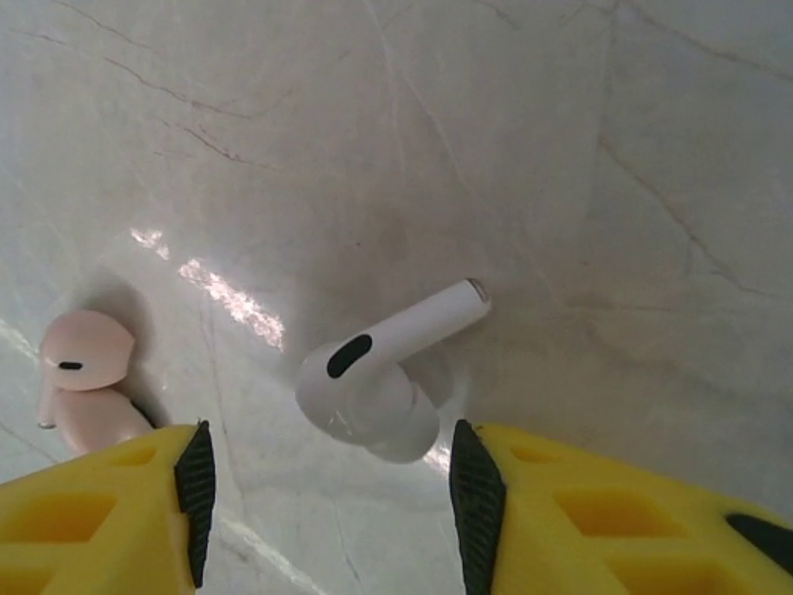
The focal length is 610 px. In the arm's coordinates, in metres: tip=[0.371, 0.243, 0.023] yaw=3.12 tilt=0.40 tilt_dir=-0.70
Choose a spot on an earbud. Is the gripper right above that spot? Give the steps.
Earbud: pixel (375, 382)
Going straight down, the gripper lands at: (331, 455)
Offset right in the picture: about 0.006 m
Offset up in the picture: about 0.012 m
Picture right, in the arm's axes = (cos(yaw), sin(yaw)) = (cos(3.12), sin(3.12)) = (-1.000, 0.022)
Picture up, in the arm's axes = (-sin(yaw), cos(yaw)) = (-0.022, -1.000)
Move = offset right * picture right + offset up * picture up = 0.006 * (-1.000, 0.022) + 0.012 * (-0.022, -1.000) = (-0.006, -0.012) m
Goal = tip + move = (0.371, 0.243) + (-0.006, -0.012) = (0.365, 0.231) m
Length of the move = sqrt((-0.006)^2 + (-0.012)^2) = 0.013 m
Lined up (within 0.02 m)? 0.013 < 0.02, so yes
